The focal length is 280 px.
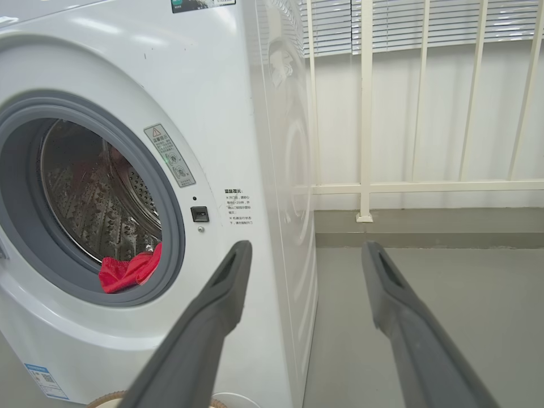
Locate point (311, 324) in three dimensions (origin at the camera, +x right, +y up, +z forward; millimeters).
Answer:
(97, -295, 668)

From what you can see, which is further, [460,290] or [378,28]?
[378,28]

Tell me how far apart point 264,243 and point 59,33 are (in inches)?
12.78

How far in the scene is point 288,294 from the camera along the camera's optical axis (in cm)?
41.7

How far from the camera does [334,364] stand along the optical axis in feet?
2.03

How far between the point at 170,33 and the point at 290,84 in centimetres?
20.5

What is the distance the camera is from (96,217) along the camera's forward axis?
0.64 m

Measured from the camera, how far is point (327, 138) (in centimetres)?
112.1

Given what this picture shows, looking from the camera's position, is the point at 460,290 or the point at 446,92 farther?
the point at 446,92

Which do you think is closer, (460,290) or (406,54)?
(460,290)

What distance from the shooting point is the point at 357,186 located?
1.10 meters

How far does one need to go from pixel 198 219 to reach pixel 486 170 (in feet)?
3.91

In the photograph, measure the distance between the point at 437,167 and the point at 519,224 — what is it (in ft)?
1.20

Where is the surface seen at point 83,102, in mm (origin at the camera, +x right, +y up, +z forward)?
(-229, 124, 349)

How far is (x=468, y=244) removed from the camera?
0.97 m

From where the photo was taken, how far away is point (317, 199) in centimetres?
126.2

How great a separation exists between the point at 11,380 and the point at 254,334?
0.76m

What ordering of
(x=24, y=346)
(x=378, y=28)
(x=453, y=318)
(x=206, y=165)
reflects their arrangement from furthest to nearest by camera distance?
(x=378, y=28) > (x=453, y=318) > (x=24, y=346) > (x=206, y=165)

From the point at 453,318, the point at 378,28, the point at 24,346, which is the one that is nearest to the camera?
the point at 24,346

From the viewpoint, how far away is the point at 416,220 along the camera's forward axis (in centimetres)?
109.6

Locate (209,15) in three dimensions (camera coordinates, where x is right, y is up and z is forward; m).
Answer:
(-0.060, 0.182, 0.267)

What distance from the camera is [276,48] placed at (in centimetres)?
35.5

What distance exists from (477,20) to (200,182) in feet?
3.77
